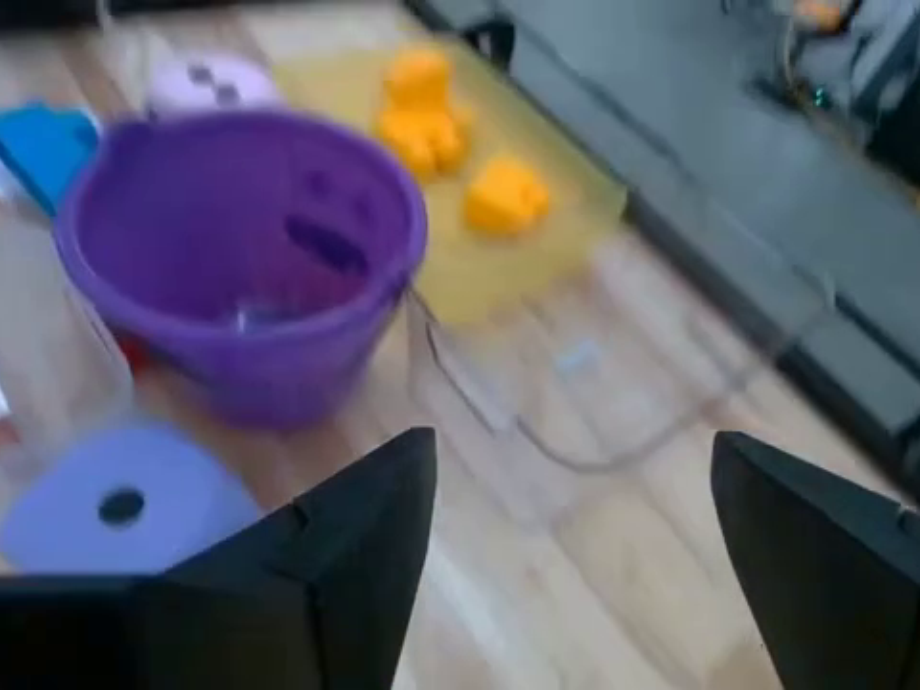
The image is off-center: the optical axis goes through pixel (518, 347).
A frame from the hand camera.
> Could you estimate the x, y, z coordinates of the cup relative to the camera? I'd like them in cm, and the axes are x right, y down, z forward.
(-17.0, -6.1, 39.8)
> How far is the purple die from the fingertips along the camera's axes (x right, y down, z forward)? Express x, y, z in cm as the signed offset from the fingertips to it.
(-17.8, 4.6, 15.0)
